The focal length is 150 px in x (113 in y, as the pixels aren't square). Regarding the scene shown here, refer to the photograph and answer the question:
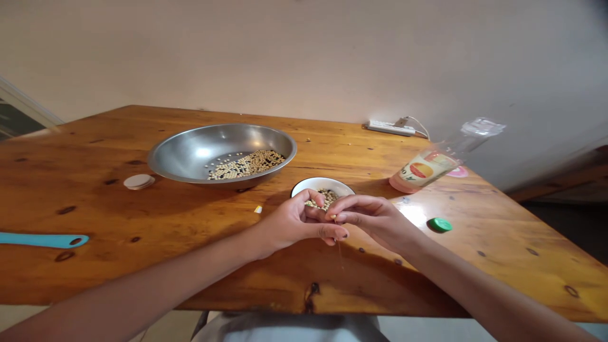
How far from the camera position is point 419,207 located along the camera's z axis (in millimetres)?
298

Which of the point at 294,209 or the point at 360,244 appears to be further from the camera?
the point at 360,244

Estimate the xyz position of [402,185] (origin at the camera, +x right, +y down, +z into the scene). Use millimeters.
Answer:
(225, 40, 320)

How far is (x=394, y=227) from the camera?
0.158 meters

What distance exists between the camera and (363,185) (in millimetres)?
333

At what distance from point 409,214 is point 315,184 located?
7.67 inches

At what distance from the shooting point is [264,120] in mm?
590

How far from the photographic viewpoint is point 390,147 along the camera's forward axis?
0.484 m

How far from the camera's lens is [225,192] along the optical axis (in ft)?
0.927

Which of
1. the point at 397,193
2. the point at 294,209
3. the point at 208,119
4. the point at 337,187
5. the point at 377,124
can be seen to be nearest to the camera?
the point at 294,209

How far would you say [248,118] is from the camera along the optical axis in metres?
0.581

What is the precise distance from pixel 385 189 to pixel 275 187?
0.244 metres

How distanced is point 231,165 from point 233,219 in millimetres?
165

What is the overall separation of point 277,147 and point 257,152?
0.230ft

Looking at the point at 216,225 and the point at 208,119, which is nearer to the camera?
the point at 216,225

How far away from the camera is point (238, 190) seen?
29.1 cm

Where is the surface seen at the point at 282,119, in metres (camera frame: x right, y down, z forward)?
(-0.065, -0.277, 0.605)

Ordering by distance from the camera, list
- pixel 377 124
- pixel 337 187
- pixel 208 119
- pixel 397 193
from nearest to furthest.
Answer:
pixel 337 187
pixel 397 193
pixel 208 119
pixel 377 124

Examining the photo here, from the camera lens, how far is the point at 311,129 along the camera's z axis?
1.795 ft

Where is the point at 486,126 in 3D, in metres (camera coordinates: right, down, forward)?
(0.268, -0.085, 0.212)

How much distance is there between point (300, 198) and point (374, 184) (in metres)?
0.232

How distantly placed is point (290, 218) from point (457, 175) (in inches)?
19.73

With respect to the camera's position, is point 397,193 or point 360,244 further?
point 397,193
